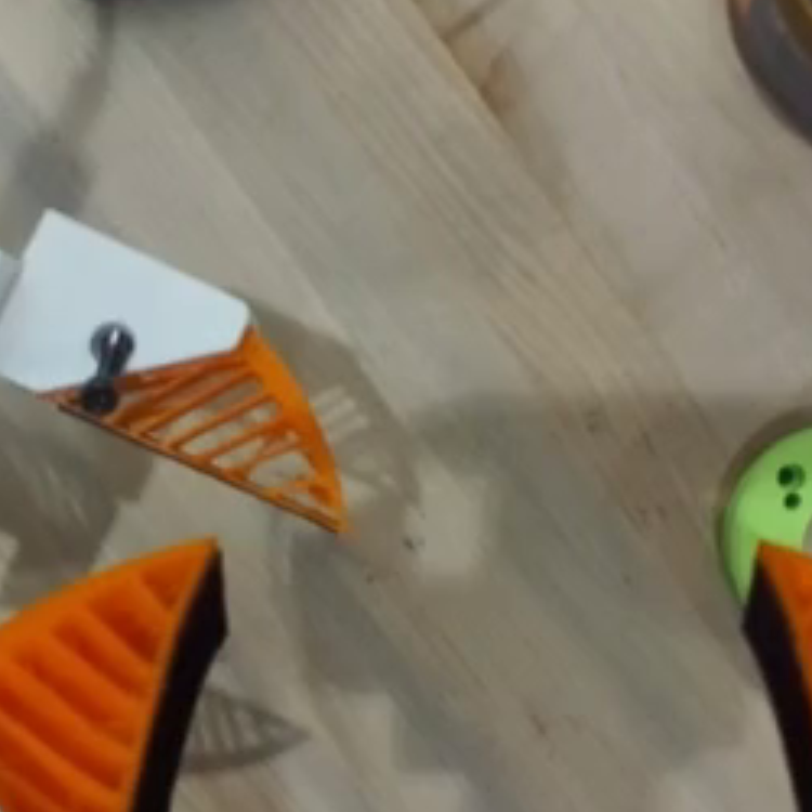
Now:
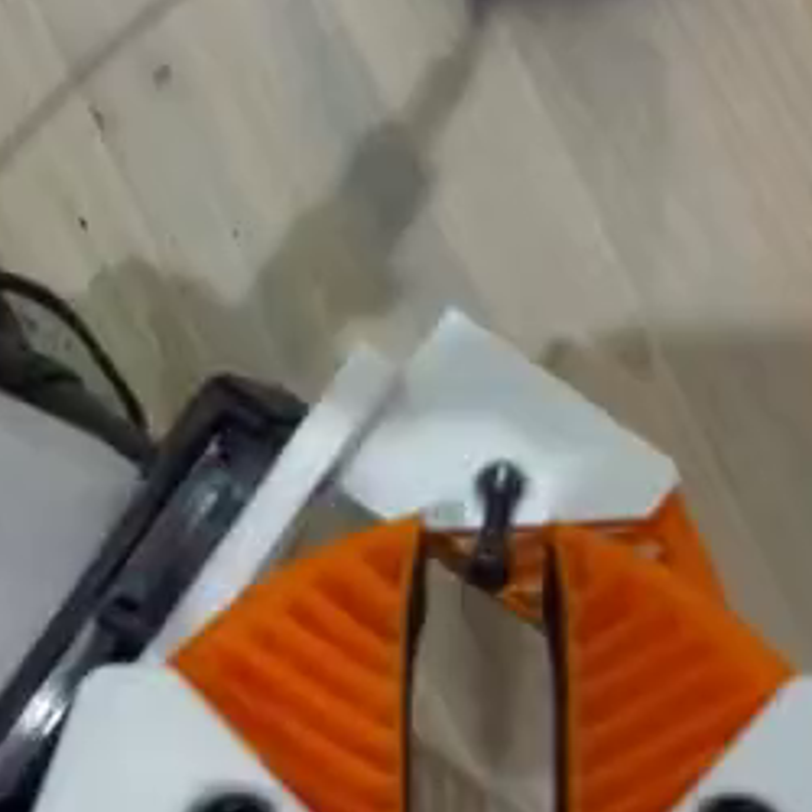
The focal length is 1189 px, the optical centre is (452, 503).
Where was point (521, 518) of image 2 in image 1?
[130, 365]
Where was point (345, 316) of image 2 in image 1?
hidden
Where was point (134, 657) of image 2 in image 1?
out of view
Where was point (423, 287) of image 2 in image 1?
hidden
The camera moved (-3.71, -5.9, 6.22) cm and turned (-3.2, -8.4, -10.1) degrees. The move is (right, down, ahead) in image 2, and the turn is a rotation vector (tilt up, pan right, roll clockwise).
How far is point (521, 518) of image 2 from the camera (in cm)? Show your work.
In image 1: (130, 365)
Lens distortion: small
Corrected for the turn = (130, 365) rotated by (3.2, 8.4, 10.1) degrees = (342, 264)
Disparity in y = 264 - 518 = -254 px
Pixels from centre = 264 - 503 = -239 px
Depth = (focal length * move down - pixels from centre * move ahead) / disparity = (1189 * (-5.9) - (-239) * 6.22) / (-254) = (-7015.1 - (-1486.58)) / (-254) = -5528.52 / (-254) = 21.8 cm
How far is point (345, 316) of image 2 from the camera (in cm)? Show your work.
In image 1: hidden, so can't triangulate
Estimated depth ≈ 39.8 cm
